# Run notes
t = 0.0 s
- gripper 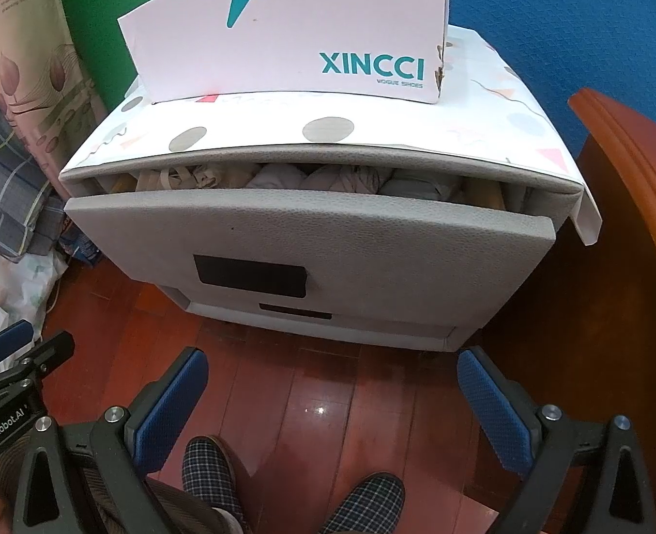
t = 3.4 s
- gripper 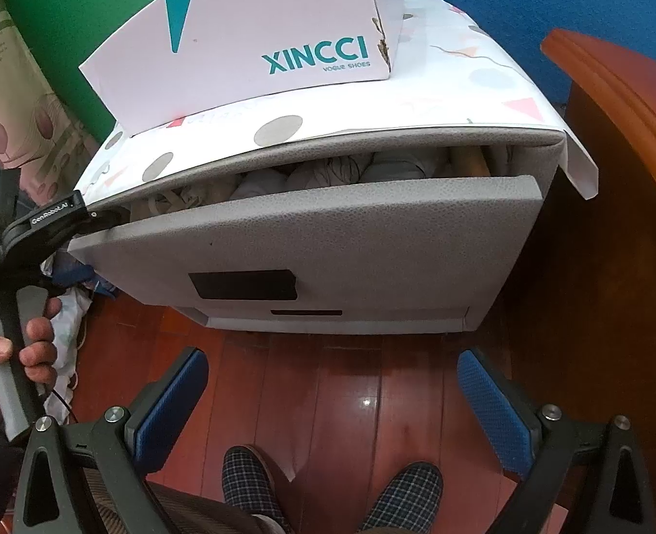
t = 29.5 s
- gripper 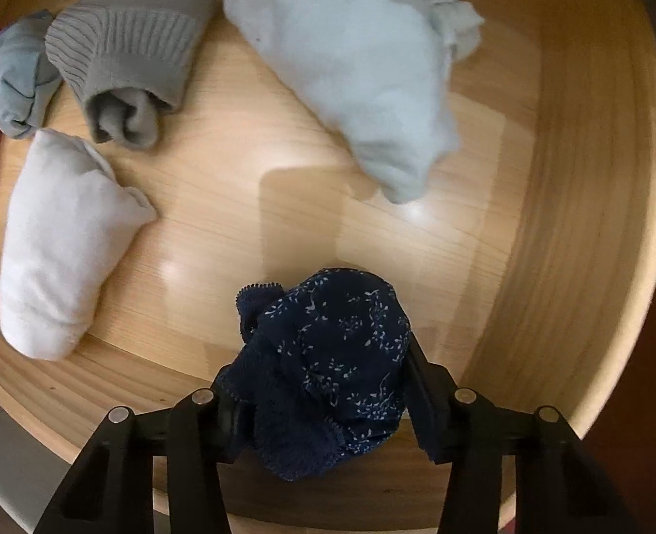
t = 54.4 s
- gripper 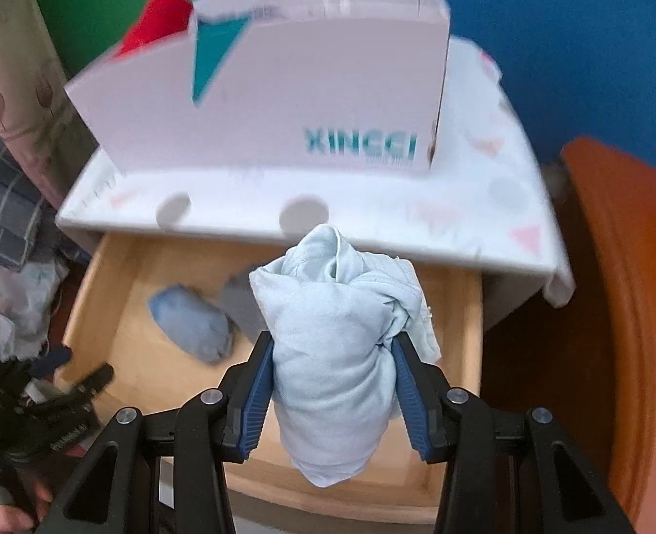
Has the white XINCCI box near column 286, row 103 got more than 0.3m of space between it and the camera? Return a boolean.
false
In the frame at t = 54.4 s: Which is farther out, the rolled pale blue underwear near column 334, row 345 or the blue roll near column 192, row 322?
The blue roll is further away.
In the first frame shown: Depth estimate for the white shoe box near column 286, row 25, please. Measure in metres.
I'd estimate 0.150m.
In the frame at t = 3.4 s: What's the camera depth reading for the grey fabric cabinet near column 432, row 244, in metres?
The grey fabric cabinet near column 432, row 244 sits about 0.173m away.
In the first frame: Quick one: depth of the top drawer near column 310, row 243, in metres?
It's 0.195m away.
